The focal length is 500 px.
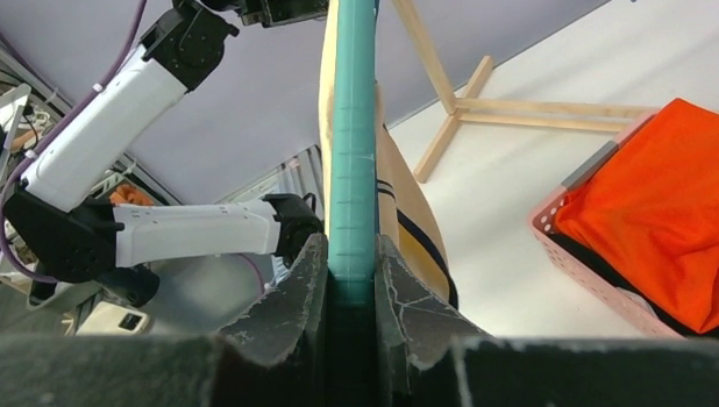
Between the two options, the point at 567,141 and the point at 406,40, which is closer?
the point at 567,141

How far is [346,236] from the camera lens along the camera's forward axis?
0.12 metres

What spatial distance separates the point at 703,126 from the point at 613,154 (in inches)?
3.48

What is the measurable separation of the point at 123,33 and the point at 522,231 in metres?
0.66

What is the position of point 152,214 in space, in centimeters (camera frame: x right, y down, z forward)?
(-24.2, 1.3, 58.6)

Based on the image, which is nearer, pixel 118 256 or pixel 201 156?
pixel 118 256

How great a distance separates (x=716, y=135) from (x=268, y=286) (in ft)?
2.03

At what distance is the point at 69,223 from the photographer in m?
0.50

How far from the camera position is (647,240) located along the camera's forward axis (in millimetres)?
468

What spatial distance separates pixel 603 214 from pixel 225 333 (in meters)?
0.53

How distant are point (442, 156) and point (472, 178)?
77 millimetres

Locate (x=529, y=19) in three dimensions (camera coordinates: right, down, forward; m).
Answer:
(0.316, -0.342, 0.919)

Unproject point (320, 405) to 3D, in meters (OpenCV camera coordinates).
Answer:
(-0.007, 0.036, 0.090)

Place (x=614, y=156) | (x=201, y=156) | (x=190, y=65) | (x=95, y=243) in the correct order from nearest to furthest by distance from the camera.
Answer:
(x=190, y=65), (x=95, y=243), (x=614, y=156), (x=201, y=156)

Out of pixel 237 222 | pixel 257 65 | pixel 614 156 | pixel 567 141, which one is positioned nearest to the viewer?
pixel 614 156

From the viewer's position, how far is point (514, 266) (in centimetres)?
62.9

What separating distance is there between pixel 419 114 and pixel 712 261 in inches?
21.75

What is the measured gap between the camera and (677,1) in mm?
770

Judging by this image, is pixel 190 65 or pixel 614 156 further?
pixel 614 156

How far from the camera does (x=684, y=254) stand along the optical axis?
456 mm

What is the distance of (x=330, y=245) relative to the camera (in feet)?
0.39

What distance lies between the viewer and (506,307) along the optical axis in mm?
602

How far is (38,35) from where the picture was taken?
73.8cm
